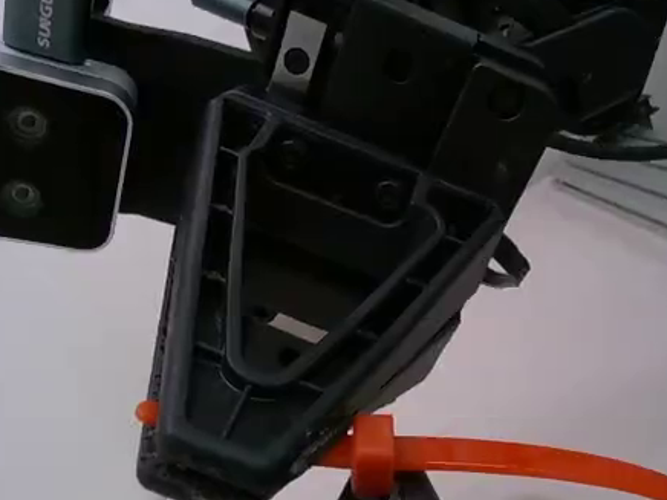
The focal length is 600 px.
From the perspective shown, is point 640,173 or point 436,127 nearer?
point 436,127

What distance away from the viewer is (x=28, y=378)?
2.336 feet

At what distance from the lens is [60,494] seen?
63.5 centimetres

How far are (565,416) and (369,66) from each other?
0.446 meters

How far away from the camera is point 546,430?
0.491m

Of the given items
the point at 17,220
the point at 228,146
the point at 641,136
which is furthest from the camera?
the point at 641,136

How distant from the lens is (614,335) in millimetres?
536

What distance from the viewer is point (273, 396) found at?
0.262 ft

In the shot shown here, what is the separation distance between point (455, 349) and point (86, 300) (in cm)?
53.0

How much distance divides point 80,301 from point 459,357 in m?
0.546

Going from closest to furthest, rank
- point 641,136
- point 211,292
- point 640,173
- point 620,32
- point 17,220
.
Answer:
point 211,292 < point 17,220 < point 620,32 < point 640,173 < point 641,136

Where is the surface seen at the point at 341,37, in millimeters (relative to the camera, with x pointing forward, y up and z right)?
(136, 47, 2)

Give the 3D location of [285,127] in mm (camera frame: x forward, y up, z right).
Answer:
(122, 24, -9)

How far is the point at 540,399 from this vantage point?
524 millimetres

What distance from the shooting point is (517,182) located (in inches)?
5.05

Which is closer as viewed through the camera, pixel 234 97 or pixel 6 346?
pixel 234 97

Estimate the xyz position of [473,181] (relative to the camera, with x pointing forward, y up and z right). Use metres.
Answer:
(0.129, 0.015, 0.031)

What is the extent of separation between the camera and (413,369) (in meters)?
0.119

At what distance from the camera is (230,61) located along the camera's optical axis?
0.509ft

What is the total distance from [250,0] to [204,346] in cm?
11.5

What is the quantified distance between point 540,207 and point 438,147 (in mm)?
752

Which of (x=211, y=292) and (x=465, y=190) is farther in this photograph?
(x=465, y=190)

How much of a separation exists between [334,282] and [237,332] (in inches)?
1.82
